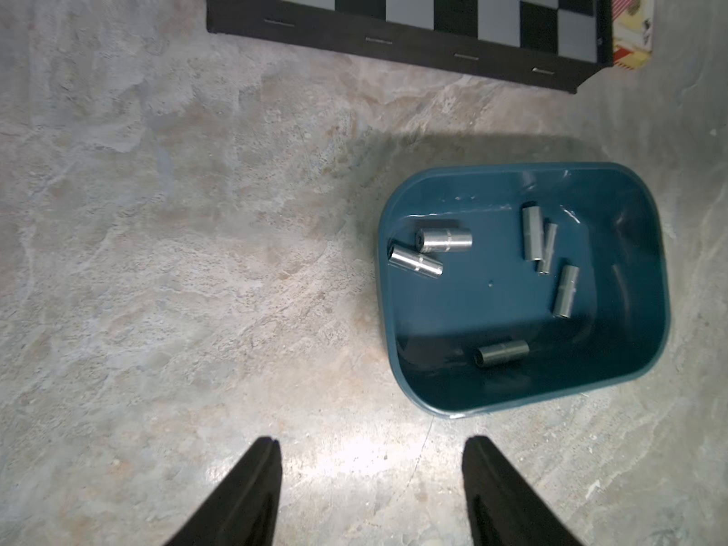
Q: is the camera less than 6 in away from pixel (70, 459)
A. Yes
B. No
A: B. No
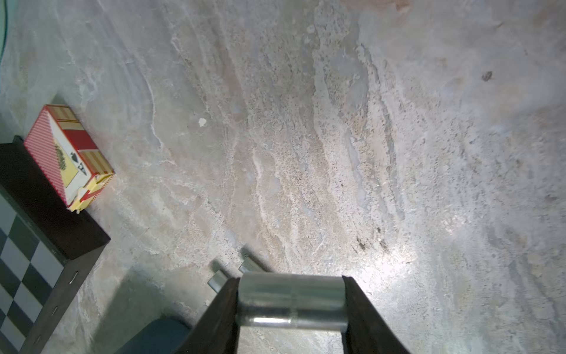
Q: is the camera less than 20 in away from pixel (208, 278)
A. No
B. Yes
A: B. Yes
